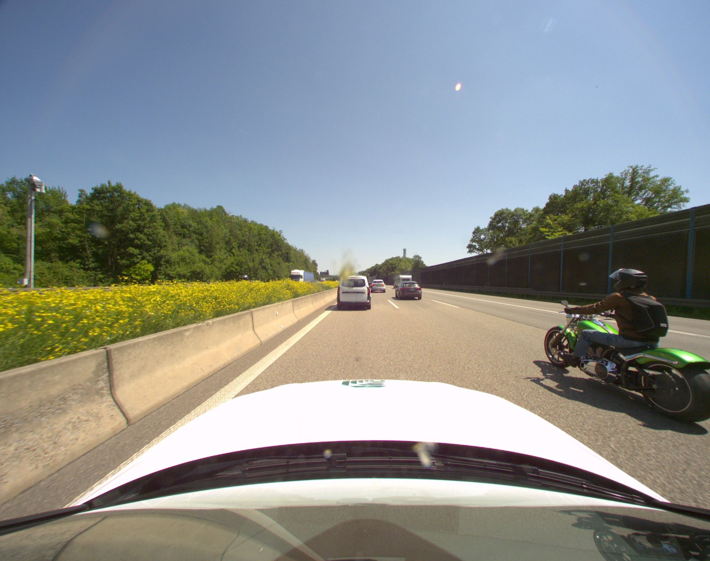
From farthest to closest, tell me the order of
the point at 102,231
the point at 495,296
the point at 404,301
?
1. the point at 102,231
2. the point at 495,296
3. the point at 404,301

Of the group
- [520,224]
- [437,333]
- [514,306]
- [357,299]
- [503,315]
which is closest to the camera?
[437,333]

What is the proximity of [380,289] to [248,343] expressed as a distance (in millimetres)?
27782

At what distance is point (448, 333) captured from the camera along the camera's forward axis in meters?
7.38

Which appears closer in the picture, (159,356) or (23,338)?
(23,338)

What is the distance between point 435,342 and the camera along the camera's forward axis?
6.40m

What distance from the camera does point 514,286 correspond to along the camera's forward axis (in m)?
27.1

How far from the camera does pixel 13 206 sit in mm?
47385

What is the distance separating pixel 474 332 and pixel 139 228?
36285 millimetres

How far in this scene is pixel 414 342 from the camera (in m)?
6.39

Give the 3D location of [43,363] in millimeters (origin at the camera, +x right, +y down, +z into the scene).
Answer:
(-2726, 718, 2292)

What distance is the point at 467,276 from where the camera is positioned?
39295 millimetres

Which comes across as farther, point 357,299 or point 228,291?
point 357,299

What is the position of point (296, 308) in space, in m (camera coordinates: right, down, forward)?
(-2.46, 1.12, 10.30)

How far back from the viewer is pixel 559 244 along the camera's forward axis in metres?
21.0

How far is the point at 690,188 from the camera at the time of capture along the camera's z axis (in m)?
42.7

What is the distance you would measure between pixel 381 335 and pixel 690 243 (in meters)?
16.2

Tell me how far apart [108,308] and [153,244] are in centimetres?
3769

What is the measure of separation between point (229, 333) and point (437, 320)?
23.8 ft

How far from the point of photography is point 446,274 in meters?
48.9

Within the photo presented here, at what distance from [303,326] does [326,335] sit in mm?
1758

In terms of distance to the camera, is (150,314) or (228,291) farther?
(228,291)

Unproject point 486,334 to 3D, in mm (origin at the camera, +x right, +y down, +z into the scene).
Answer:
(3466, 1501, 7284)
